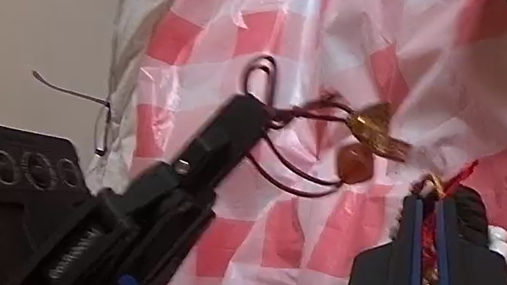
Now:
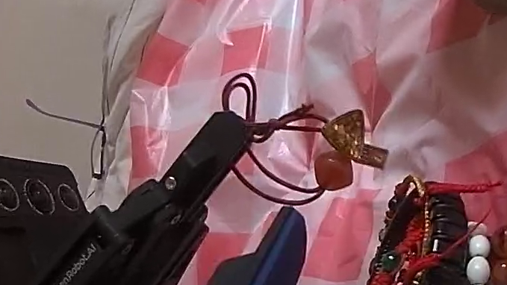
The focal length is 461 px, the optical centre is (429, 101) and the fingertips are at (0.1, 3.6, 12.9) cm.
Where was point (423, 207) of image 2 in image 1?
[442, 208]
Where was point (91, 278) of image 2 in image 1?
[92, 263]
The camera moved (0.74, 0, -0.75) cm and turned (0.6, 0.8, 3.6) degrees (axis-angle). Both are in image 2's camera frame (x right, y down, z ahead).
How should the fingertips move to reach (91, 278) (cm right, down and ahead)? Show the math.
Match in image 1: (92, 263)
Lens distortion: too large to triangulate
Depth ~ 12.0 cm
Right of the camera ~ -11.9 cm
Down from the camera ~ 6.2 cm
From the fingertips = (right, down, depth) - fingertips = (-11.9, 6.2, 12.0) - (0.1, 3.6, 12.9) = (-12.0, 2.6, -0.9) cm
If I closed now, would that point be between the fingertips? no
